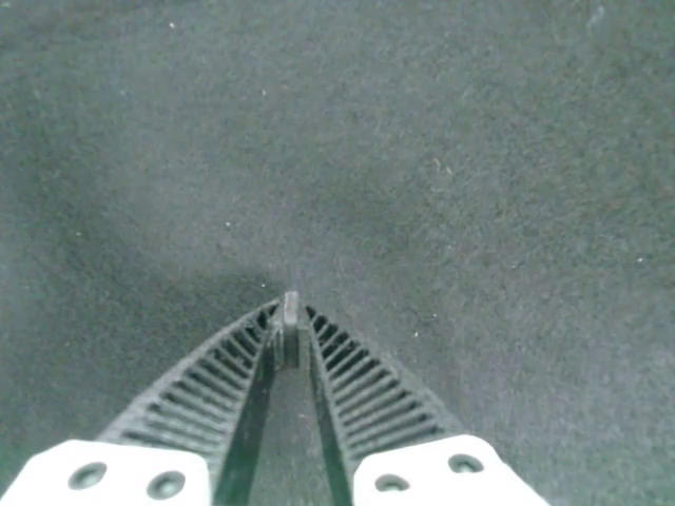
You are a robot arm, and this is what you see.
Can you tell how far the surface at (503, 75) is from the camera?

approx. 13.3 centimetres

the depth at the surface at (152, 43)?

approx. 14.4 centimetres

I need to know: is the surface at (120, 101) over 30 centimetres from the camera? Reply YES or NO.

NO

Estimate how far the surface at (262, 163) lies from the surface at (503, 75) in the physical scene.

approx. 7.2 centimetres

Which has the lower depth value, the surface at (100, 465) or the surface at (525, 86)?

the surface at (100, 465)

